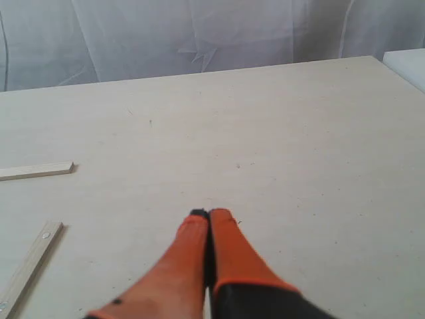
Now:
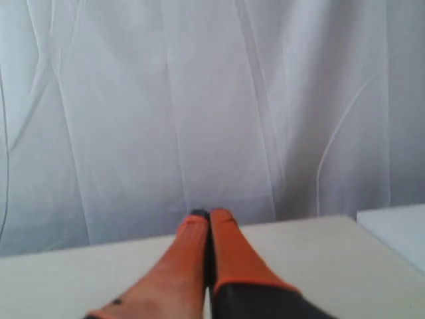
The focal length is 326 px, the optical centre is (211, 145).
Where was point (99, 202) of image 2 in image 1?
[103, 40]
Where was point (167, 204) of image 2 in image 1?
[176, 44]
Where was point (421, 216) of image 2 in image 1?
out of view
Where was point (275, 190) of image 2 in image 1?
[296, 29]
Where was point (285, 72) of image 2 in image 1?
out of view
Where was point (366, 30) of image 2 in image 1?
out of view
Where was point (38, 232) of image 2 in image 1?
[45, 72]
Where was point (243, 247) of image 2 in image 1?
on the gripper
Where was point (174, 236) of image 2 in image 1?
[185, 77]
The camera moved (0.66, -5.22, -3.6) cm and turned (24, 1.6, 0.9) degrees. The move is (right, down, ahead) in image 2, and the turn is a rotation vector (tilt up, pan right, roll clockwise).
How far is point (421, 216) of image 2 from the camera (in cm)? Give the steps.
Match in image 1: out of view, so can't triangulate
Estimated depth ≈ 68.7 cm
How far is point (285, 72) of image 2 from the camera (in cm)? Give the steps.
Match in image 1: out of view, so can't triangulate
Estimated depth ≈ 77.2 cm
